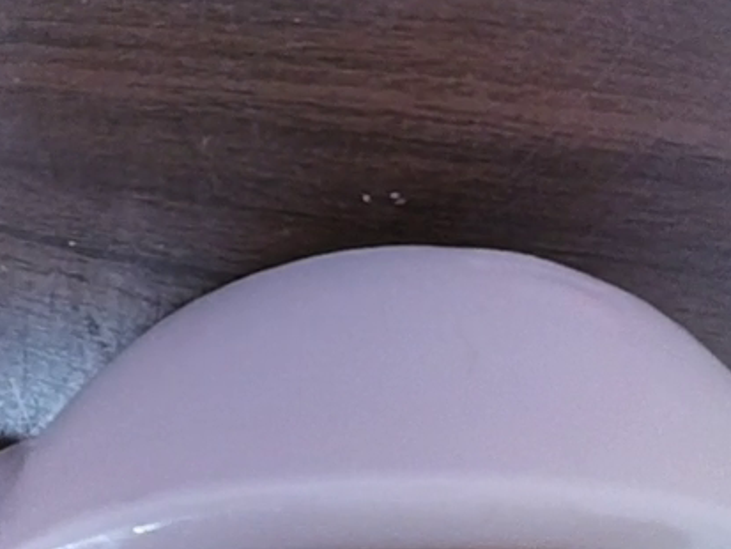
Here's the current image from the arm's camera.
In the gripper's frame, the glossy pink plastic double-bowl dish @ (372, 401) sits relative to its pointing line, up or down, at 4.8 centimetres up.
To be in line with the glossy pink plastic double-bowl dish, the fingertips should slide 0.2 centimetres to the left.
